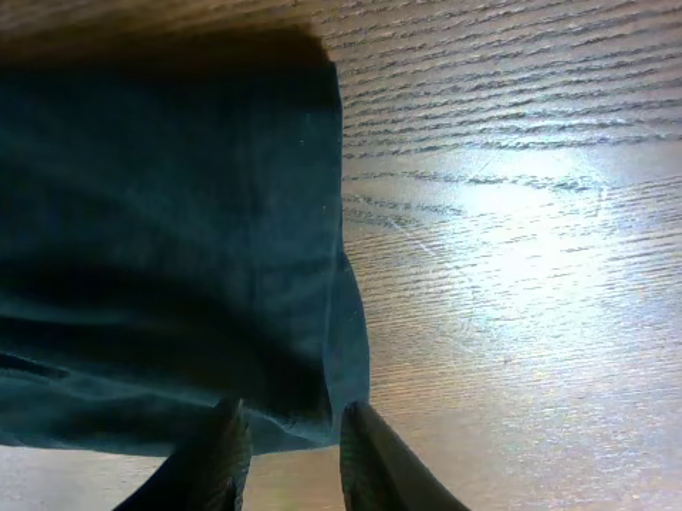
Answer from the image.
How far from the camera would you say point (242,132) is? Roughly 4.5 in.
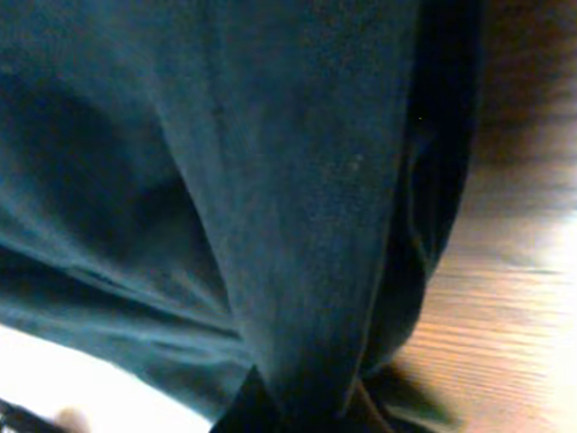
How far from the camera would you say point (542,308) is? Roughly 2.8 in.
